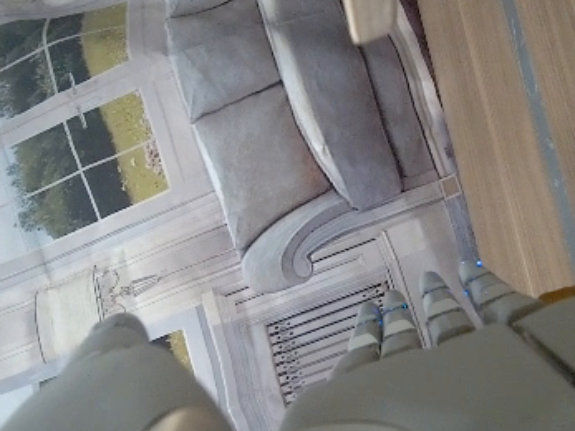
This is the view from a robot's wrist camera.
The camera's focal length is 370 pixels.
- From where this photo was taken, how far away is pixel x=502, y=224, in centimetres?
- 34.1 cm.
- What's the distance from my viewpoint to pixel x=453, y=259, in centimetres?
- 47.5 cm.
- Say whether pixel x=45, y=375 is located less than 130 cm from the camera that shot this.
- Yep.
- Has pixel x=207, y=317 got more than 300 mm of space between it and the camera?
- Yep.
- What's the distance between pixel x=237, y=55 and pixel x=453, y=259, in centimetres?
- 41.7 cm.
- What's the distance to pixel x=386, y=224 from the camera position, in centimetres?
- 50.6 cm.
